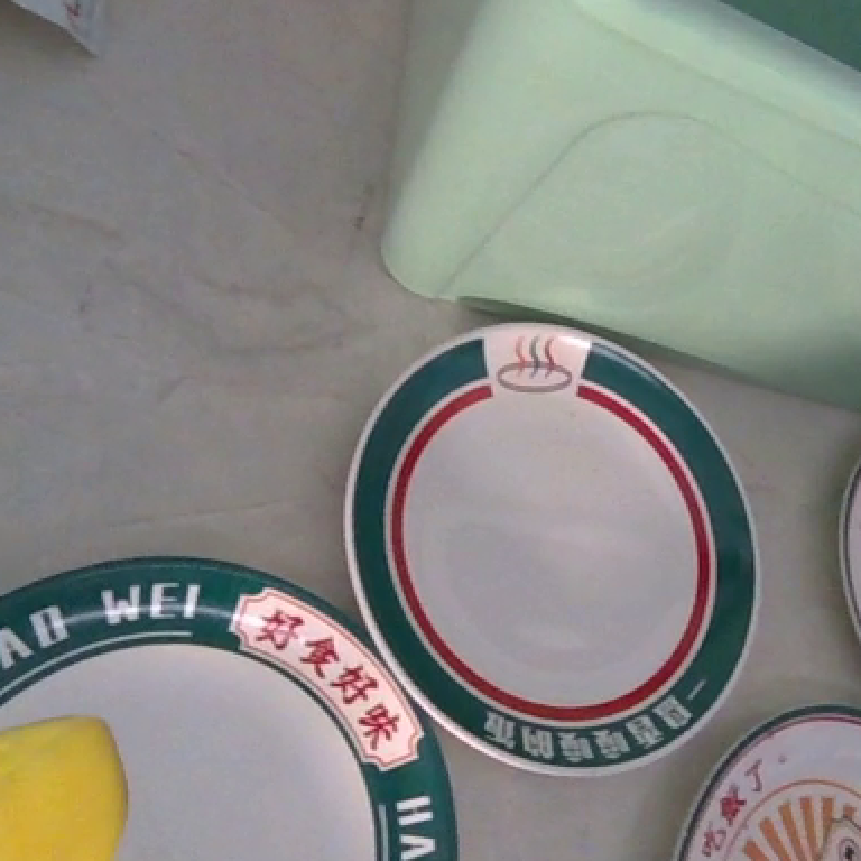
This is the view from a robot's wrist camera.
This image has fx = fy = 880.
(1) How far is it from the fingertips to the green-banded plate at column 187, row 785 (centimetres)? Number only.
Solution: 22.7
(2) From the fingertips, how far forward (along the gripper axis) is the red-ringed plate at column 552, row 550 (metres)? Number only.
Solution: 0.235
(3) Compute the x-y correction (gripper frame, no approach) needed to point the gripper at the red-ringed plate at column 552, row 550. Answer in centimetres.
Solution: 0.1 left, 13.1 down
